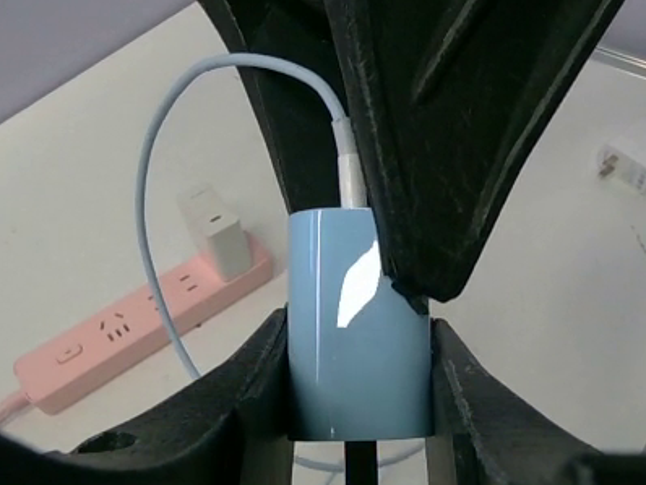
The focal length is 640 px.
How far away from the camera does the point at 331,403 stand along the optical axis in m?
0.09

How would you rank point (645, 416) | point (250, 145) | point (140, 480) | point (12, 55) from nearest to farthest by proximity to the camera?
point (140, 480), point (645, 416), point (250, 145), point (12, 55)

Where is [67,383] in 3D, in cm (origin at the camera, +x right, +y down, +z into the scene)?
(-18.2, 10.2, 47.5)

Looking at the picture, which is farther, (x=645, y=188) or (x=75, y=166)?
(x=75, y=166)

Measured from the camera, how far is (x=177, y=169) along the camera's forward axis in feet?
2.12

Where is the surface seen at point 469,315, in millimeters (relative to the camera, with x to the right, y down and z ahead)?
(118, 59, 499)

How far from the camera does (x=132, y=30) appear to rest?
81.0cm

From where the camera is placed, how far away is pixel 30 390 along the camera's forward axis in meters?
0.47

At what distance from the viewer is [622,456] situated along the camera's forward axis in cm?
3.2

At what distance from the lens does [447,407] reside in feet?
0.32

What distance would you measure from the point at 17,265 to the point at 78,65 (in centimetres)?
29.2

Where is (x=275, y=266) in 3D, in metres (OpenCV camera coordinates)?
(-0.040, 0.021, 0.553)

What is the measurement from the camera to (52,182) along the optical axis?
25.77 inches

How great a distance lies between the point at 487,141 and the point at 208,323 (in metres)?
0.44

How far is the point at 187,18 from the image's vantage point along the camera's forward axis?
82.6cm

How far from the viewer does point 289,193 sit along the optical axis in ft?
0.51

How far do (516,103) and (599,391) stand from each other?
1.285 feet

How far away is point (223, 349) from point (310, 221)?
405mm

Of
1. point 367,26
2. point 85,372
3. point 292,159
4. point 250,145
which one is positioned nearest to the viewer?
point 367,26

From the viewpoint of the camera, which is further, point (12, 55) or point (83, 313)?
point (12, 55)

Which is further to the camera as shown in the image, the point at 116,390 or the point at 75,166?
the point at 75,166

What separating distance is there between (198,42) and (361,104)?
73.2 centimetres

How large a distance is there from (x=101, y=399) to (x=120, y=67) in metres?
0.43
